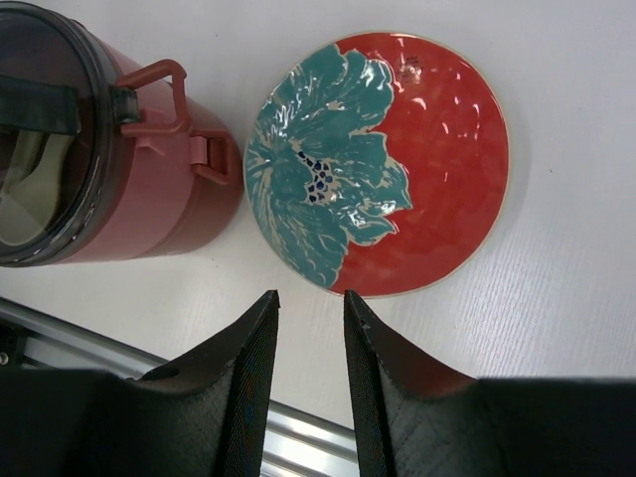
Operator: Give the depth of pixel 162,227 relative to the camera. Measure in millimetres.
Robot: 262
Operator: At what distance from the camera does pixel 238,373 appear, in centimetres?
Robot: 7.6
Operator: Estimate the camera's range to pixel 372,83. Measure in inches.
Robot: 12.7
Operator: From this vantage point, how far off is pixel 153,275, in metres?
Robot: 0.390
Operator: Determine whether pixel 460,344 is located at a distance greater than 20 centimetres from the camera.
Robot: yes
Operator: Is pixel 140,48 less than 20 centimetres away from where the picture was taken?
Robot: no
